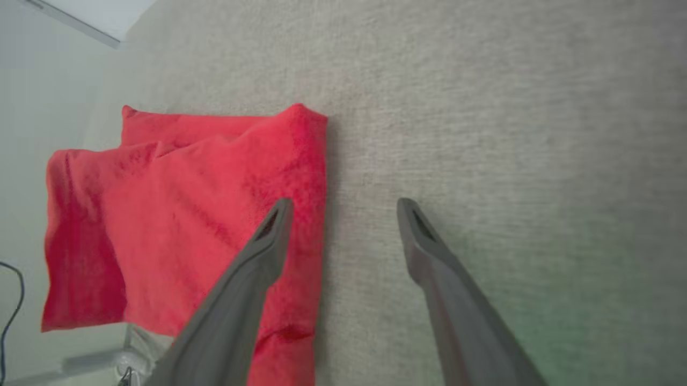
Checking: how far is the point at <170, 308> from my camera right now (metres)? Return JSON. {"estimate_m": 0.147}
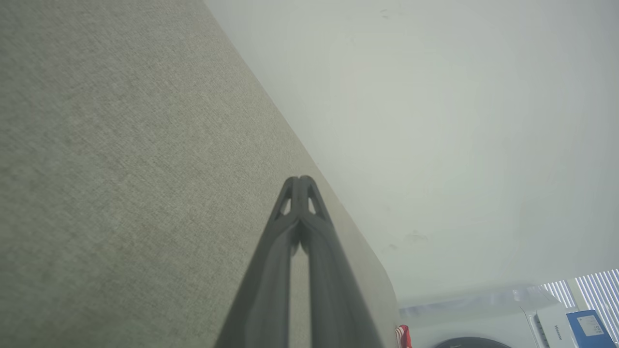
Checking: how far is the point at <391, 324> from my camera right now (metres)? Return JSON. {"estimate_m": 0.491}
